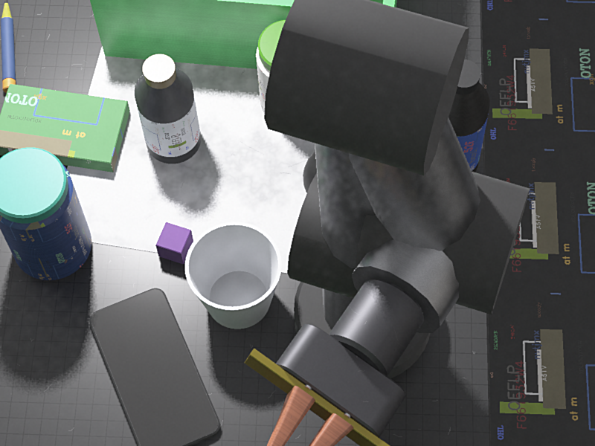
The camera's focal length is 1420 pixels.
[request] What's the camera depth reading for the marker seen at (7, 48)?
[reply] 149 centimetres
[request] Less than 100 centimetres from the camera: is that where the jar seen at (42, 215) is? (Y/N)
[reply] N
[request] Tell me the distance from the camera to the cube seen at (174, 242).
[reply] 137 centimetres
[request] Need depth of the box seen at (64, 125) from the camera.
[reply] 143 centimetres
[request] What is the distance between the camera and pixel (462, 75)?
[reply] 128 centimetres
